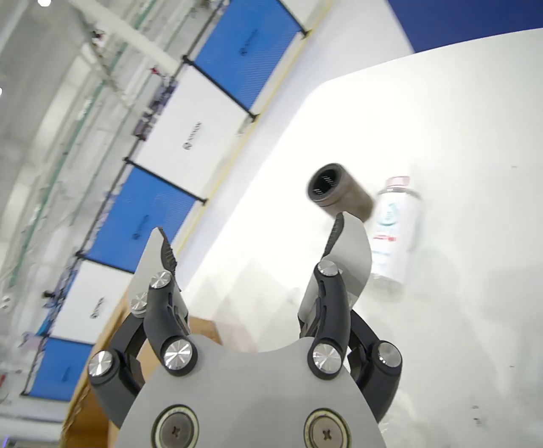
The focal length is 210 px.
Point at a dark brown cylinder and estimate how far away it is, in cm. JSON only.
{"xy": [339, 194], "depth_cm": 21.8}
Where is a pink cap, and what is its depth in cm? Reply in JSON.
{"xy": [398, 181], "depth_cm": 19.7}
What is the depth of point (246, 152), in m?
2.75
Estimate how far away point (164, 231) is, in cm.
298.3
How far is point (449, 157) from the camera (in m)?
0.20
